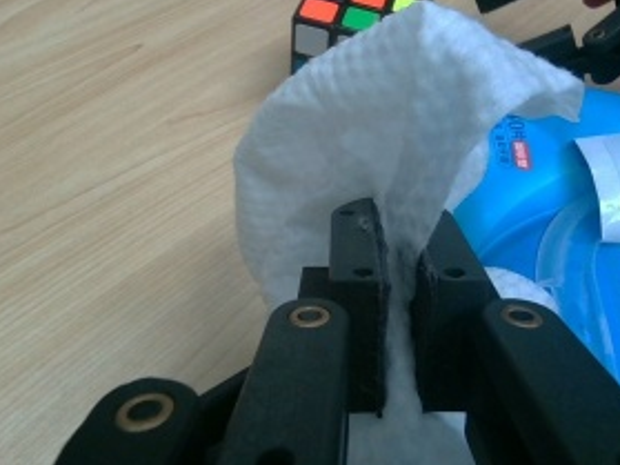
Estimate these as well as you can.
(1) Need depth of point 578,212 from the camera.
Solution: Approximately 14.3 cm.
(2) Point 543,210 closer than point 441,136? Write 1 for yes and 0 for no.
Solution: 0
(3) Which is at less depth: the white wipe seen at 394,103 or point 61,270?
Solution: The white wipe seen at 394,103.
